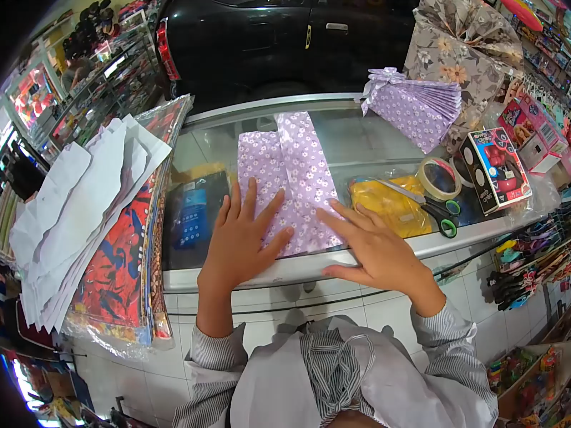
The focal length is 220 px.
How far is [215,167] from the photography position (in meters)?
0.580

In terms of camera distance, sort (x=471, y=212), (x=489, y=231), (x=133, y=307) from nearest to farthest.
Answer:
(x=133, y=307), (x=489, y=231), (x=471, y=212)

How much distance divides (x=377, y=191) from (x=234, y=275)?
1.323 ft

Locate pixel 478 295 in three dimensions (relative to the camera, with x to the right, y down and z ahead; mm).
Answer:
(1425, 612, 1075)

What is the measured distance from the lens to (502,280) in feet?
2.726

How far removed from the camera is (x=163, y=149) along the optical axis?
0.354 meters

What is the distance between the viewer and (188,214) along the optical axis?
48.4cm

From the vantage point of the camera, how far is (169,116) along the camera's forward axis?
0.413m

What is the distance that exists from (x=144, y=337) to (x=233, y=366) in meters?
0.147

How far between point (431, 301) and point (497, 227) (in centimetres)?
22.1

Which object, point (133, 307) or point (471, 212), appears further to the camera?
point (471, 212)

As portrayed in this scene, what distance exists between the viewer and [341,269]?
25.3 centimetres

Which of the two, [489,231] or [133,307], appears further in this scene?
[489,231]

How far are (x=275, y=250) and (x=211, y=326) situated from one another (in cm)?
13.6

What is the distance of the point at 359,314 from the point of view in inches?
46.06

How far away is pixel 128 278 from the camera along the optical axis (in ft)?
0.846

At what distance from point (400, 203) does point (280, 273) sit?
36.2cm

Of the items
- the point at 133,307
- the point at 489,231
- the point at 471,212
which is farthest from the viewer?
the point at 471,212

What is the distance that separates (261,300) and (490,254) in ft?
6.089

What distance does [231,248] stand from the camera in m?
0.260

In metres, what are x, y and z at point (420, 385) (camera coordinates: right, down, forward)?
(0.152, 0.203, 0.160)

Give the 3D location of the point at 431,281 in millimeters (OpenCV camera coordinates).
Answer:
(189, 88, 231)
